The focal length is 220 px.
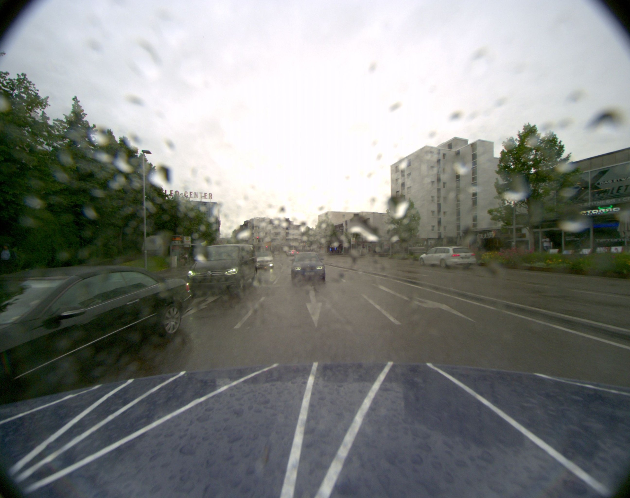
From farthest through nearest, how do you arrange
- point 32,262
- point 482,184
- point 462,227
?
1. point 462,227
2. point 482,184
3. point 32,262

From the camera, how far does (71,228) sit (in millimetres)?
17146

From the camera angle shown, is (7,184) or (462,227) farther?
(462,227)

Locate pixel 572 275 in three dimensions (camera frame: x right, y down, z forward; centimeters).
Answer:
(1157, 106, 999)

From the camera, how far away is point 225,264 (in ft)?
27.5

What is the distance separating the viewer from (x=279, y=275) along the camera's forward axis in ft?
48.1

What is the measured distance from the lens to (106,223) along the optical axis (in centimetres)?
2058

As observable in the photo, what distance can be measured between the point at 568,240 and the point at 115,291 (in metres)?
29.1

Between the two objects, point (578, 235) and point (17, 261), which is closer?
point (17, 261)

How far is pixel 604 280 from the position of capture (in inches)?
347

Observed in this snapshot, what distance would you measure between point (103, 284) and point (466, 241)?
35.6 metres

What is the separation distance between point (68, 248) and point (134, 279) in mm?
20273

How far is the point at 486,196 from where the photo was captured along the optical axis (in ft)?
128

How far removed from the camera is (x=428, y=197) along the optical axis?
40.6 metres

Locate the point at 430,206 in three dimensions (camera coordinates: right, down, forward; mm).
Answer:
(21113, -8299, 40755)

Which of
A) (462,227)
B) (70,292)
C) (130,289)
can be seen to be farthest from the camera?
(462,227)

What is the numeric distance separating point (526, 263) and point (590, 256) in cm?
237

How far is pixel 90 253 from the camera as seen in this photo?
18825 millimetres

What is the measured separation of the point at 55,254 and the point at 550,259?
2985 centimetres

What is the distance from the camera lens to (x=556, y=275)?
10464 mm

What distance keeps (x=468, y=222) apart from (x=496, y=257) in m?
31.7

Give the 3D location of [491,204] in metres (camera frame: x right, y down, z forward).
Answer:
(31.09, -8.41, 39.35)

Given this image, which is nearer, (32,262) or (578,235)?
(32,262)
